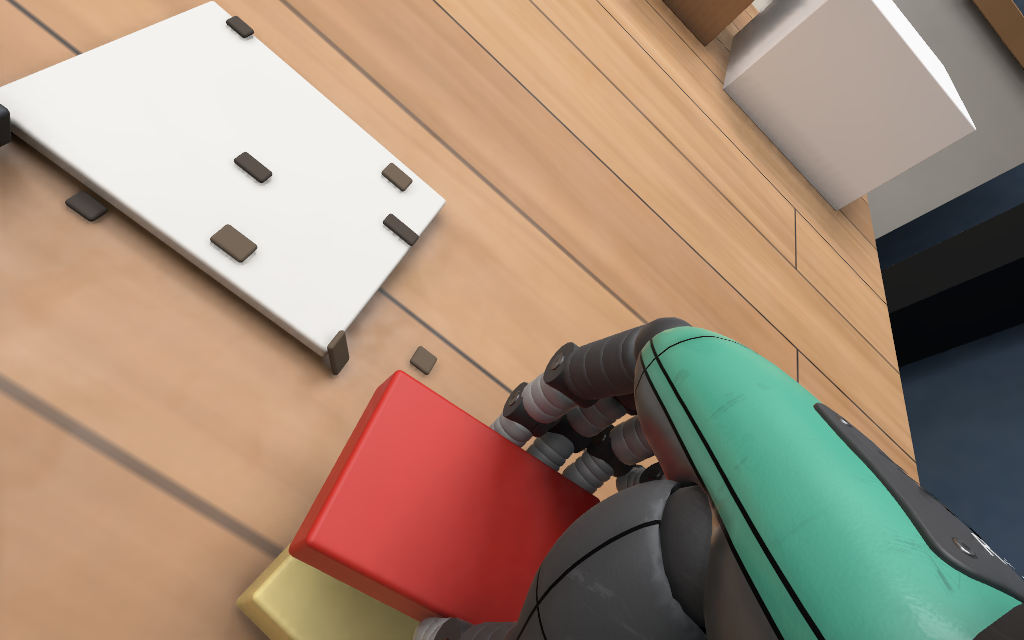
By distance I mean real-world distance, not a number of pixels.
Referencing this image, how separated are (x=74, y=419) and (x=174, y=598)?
71mm

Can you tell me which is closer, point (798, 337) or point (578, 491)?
point (578, 491)

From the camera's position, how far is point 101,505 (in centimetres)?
19.2

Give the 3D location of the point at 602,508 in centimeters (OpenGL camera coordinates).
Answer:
(1.6, -3.4, -10.2)

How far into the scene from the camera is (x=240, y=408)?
0.231m

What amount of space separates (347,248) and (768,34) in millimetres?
732

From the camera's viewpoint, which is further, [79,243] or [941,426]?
[941,426]

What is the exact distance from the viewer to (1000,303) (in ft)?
4.328

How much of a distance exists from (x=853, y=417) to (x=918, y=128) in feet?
1.365

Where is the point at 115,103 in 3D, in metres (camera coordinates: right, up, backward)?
(-0.170, 0.093, -0.244)

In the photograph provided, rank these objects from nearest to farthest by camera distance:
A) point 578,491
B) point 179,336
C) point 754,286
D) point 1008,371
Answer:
1. point 578,491
2. point 179,336
3. point 754,286
4. point 1008,371

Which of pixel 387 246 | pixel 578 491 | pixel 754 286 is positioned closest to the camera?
pixel 578 491

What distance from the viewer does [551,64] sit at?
20.32 inches

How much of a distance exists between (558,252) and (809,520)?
332mm

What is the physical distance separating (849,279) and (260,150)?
2.368 ft

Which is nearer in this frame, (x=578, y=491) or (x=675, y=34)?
(x=578, y=491)

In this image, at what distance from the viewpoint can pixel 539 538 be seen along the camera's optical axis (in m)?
0.185

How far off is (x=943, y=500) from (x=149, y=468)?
157.4cm

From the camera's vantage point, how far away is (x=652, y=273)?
1.512 feet

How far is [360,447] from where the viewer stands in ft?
0.540

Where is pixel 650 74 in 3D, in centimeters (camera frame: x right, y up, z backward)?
(15.6, 27.7, -64.4)

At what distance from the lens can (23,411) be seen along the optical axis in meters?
0.190

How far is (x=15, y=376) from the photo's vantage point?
193 millimetres
